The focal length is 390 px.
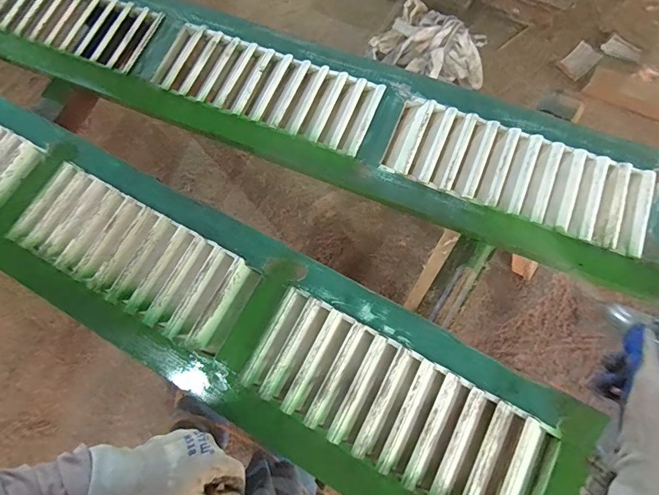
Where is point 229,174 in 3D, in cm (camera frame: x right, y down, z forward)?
(-40.9, -30.2, 157.4)

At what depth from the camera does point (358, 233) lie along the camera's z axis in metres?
1.45

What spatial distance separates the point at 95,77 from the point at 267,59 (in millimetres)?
388

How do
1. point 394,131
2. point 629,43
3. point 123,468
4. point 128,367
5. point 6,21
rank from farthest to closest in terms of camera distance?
1. point 629,43
2. point 128,367
3. point 6,21
4. point 394,131
5. point 123,468

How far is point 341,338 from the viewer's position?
2.134 feet

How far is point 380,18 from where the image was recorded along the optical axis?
5.263 feet

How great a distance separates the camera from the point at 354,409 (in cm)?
62.1

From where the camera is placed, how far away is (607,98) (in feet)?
5.00

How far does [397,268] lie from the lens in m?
1.46

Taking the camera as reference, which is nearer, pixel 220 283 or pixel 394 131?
pixel 220 283

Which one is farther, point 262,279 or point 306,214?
point 306,214

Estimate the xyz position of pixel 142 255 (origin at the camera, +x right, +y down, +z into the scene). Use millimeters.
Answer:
(-342, 14, 707)

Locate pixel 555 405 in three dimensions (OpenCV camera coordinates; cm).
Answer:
(33.9, 23.5, 60.3)

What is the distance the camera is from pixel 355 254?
4.692ft

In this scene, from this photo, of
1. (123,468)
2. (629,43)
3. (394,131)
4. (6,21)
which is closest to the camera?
(123,468)

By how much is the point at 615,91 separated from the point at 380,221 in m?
1.06

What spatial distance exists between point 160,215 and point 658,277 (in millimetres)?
879

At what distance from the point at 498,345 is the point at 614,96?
109.3 cm

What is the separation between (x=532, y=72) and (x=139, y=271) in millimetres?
1685

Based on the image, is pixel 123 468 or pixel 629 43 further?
pixel 629 43

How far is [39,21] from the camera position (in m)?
0.86

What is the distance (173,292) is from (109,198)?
23.4 centimetres

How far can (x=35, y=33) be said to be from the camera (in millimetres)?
853
